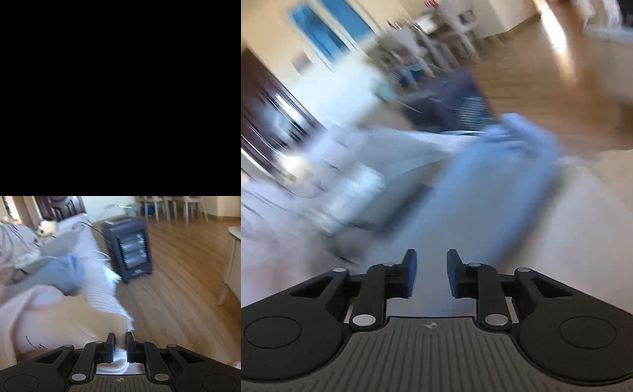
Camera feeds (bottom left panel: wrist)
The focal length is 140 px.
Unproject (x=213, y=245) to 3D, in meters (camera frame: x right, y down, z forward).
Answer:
(0.997, -0.541, 1.225)

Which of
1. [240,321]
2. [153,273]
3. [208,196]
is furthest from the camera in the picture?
[208,196]

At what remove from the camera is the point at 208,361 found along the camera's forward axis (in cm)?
5.9

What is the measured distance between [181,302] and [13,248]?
4.340 feet

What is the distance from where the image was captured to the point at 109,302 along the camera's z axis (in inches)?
14.17

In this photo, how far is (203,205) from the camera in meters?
1.746

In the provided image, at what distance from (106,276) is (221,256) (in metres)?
1.156

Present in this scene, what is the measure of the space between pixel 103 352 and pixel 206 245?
158.4 cm

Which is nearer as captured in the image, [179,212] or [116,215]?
[179,212]

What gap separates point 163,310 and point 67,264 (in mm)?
577

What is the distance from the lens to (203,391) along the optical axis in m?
0.040

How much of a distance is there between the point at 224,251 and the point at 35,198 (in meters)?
3.730

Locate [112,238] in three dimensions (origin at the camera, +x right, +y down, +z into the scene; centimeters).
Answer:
(-4.8, -32.7, 78.5)

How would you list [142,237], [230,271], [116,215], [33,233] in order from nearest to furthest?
[230,271], [142,237], [33,233], [116,215]

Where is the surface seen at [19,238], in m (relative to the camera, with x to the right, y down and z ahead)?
(-0.970, -0.558, 1.037)

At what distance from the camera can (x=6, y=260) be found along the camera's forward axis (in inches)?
29.43

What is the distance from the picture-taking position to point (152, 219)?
2378 millimetres

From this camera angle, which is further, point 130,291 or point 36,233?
point 36,233

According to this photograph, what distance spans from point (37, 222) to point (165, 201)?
254.8 cm

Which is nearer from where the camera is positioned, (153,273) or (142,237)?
(142,237)

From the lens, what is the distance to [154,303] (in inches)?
31.93

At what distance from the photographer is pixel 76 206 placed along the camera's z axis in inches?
110.36

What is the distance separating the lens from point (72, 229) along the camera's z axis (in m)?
1.225
